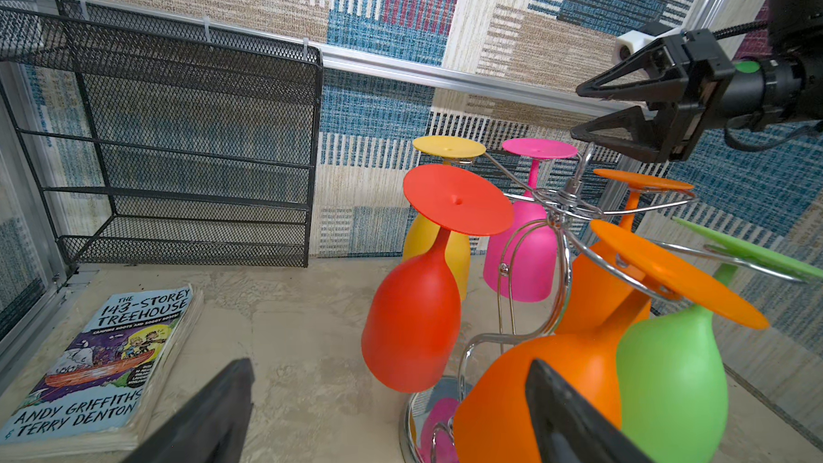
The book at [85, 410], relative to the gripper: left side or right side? Left
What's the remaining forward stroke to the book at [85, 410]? 5.1 inches
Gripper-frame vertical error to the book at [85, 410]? 9.3 inches down
